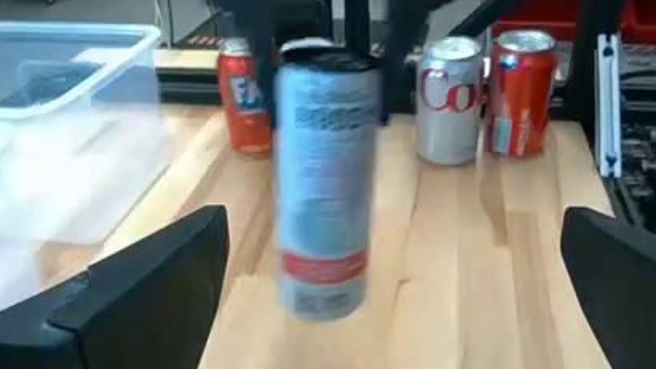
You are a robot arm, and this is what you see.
The estimated length of the red can at pixel (525, 61) is 12.8 centimeters.
The red can at pixel (525, 61) measures 5.8 centimeters across.
The picture puts the red can at pixel (525, 61) at a depth of 49.0 centimeters.
